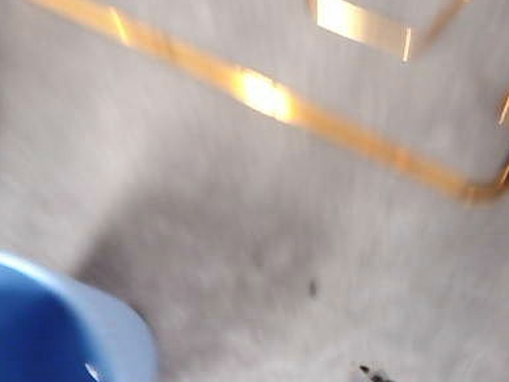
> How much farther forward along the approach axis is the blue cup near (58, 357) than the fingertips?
About 10.1 centimeters, forward only.
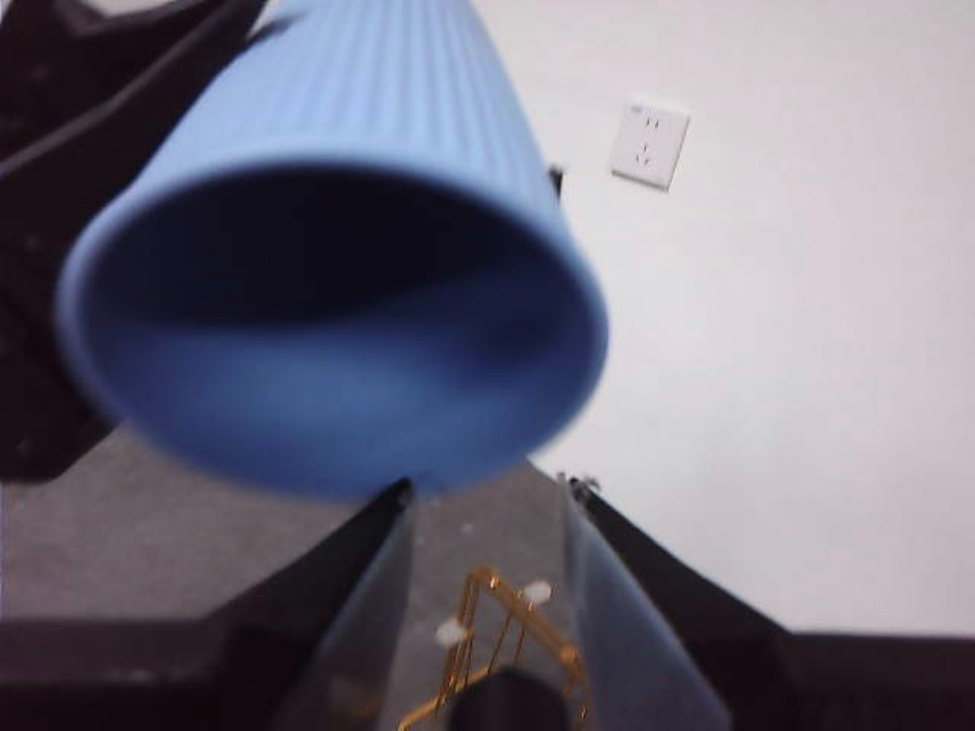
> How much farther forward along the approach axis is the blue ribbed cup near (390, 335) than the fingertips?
About 3.5 centimeters, forward only.
